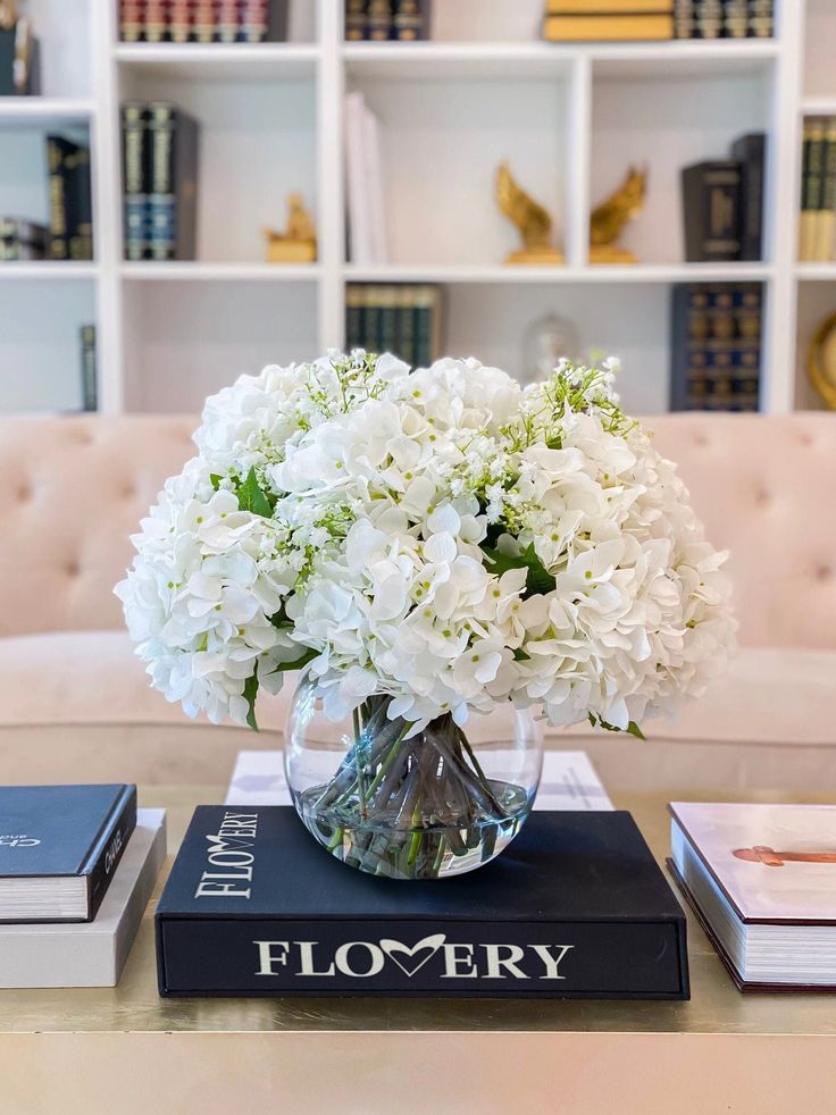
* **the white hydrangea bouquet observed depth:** 109 centimetres
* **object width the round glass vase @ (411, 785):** 18 centimetres
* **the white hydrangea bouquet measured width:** 39 centimetres
